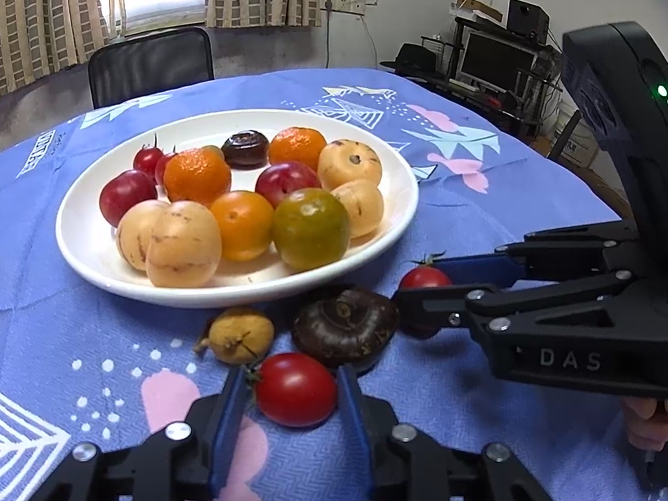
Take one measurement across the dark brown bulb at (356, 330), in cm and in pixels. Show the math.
Actual span ≈ 4.1 cm
Edges: (300, 309), (387, 343)
Span in the image = √((387 - 300)² + (343 - 309)²) = 93 px
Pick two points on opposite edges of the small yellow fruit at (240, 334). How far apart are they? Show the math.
Actual span ≈ 2.5 cm
Edges: (225, 363), (253, 311)
Span in the image = √((253 - 225)² + (363 - 311)²) = 59 px
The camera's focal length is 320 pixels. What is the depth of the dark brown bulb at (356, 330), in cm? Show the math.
Depth = focal length × actual span / span in the image = 320 × 4.1 / 93 = 14.1 cm
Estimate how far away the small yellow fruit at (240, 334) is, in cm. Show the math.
Depth = focal length × actual span / span in the image = 320 × 2.5 / 59 = 13.6 cm
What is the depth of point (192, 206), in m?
0.131
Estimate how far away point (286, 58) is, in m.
1.148
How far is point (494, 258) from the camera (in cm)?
13.7
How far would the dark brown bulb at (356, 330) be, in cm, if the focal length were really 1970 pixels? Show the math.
Depth = focal length × actual span / span in the image = 1970 × 4.1 / 93 = 86.8 cm
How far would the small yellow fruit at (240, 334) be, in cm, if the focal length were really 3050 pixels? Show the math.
Depth = focal length × actual span / span in the image = 3050 × 2.5 / 59 = 129.2 cm
